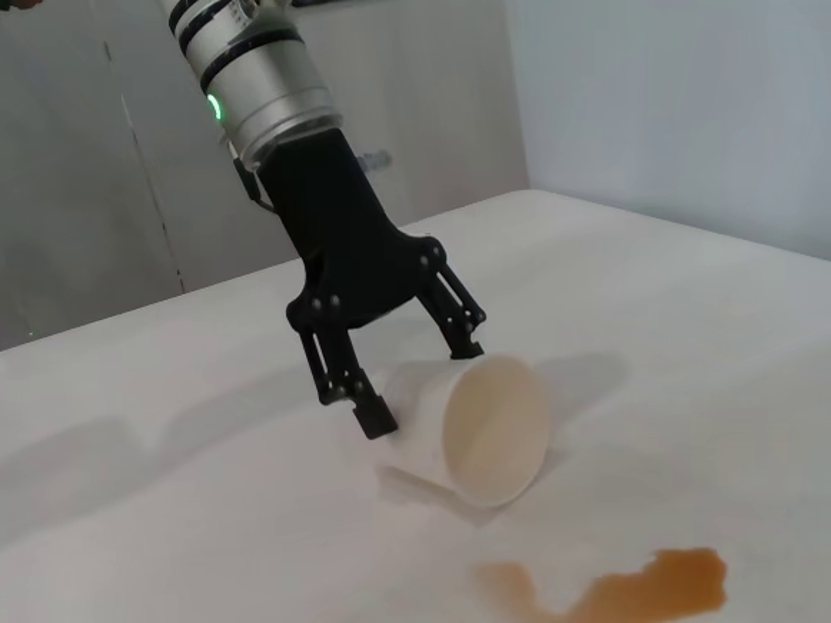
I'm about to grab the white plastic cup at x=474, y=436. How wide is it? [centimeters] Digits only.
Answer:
7.4
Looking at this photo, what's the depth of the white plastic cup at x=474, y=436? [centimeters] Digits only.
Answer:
40.3
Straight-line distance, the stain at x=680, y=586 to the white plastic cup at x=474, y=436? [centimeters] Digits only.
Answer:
10.8
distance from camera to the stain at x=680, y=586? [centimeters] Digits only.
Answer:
33.4
